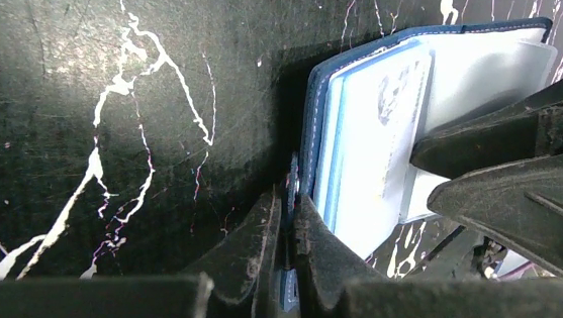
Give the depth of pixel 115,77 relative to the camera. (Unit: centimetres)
~9.5 cm
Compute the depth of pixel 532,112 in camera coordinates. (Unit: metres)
~0.185 m
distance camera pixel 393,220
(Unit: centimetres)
~20.8 cm
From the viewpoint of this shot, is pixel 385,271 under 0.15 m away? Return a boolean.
False
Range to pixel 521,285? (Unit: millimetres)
~34 mm
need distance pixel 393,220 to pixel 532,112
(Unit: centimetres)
~7.7 cm
